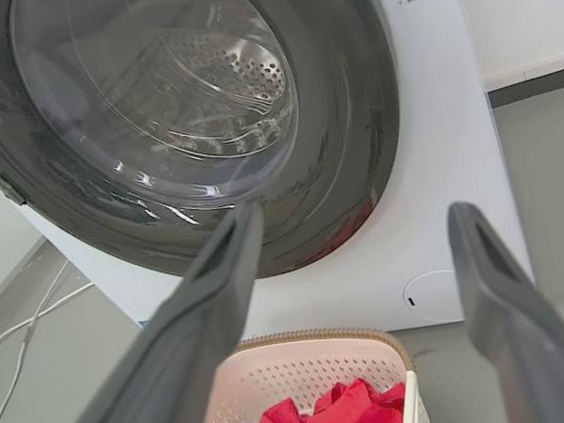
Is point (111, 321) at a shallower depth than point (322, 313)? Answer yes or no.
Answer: no
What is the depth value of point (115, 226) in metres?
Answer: 0.616 meters
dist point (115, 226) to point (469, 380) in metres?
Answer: 0.494 meters
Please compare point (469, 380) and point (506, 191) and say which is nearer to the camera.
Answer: point (506, 191)
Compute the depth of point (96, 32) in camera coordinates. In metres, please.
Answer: 0.507 meters
